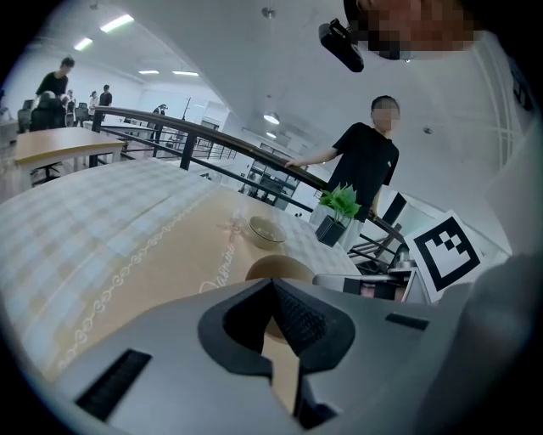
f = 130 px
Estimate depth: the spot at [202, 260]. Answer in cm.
roughly 23.7cm
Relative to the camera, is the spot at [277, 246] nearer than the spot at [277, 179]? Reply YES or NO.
YES
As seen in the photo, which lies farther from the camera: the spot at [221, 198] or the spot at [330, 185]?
the spot at [330, 185]
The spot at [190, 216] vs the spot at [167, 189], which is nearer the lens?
the spot at [190, 216]
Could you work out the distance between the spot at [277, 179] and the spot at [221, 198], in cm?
roughly 600.0cm
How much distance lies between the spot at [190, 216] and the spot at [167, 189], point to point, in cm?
roughly 17.9cm
